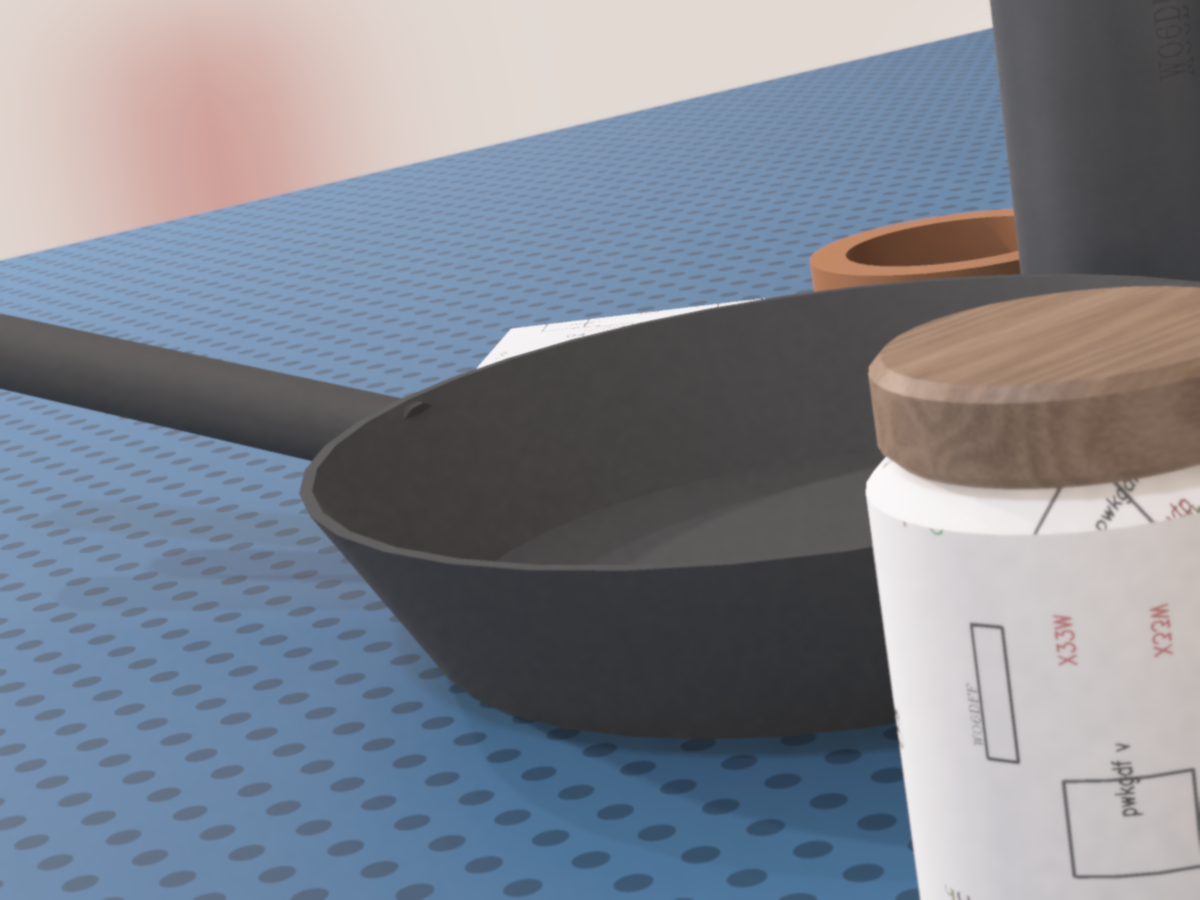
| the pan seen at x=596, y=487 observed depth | 64.5 cm |
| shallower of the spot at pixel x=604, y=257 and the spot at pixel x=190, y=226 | The spot at pixel x=604, y=257 |
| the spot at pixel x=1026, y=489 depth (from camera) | 33.0 cm |
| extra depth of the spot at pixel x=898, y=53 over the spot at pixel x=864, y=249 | 75.6 cm |
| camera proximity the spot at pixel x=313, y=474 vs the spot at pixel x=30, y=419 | The spot at pixel x=313, y=474 |
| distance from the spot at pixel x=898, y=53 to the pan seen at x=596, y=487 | 101.7 cm |
